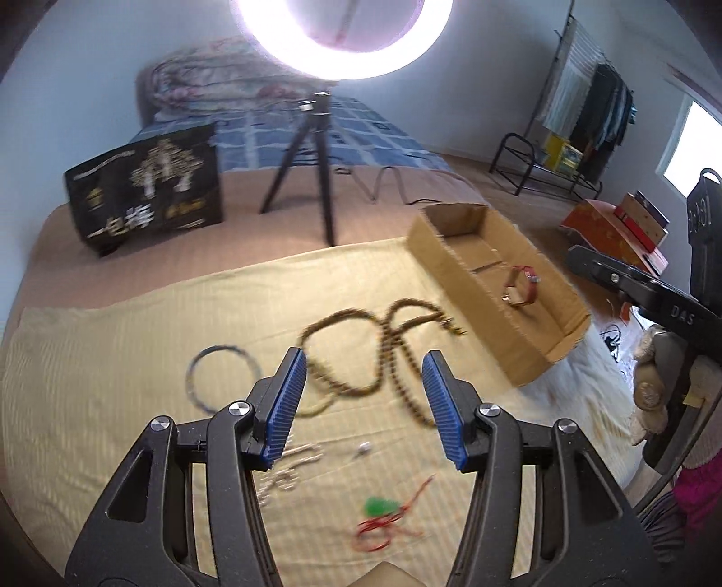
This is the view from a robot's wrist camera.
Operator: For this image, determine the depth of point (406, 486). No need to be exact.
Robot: 186 mm
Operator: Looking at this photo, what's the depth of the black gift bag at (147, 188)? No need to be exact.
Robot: 262 mm
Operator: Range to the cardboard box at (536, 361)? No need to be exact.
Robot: 235 mm
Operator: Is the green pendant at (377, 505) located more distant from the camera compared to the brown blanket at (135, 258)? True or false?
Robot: false
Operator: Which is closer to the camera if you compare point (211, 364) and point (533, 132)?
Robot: point (211, 364)
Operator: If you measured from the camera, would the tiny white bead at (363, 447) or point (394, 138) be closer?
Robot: the tiny white bead at (363, 447)
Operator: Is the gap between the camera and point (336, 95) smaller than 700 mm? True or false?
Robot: false
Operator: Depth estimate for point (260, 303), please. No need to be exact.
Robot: 283 mm
